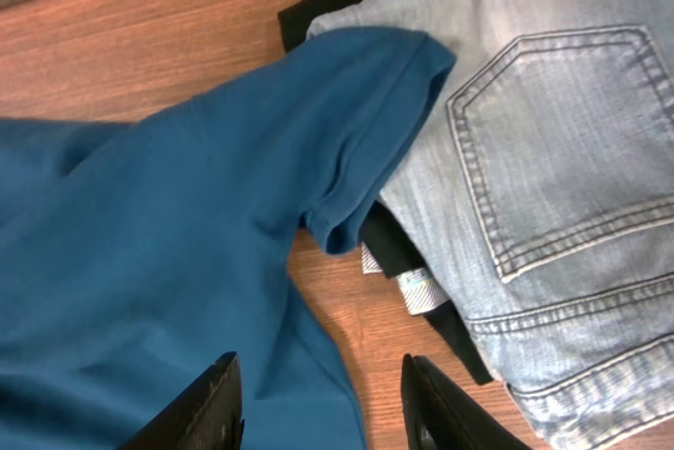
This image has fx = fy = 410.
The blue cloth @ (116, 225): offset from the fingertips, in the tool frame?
15.2cm to the left, 4.8cm down, 18.6cm forward.
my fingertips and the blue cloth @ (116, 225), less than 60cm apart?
Yes.
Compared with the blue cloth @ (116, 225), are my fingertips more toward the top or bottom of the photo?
Bottom.
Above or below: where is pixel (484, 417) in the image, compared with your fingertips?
Below.
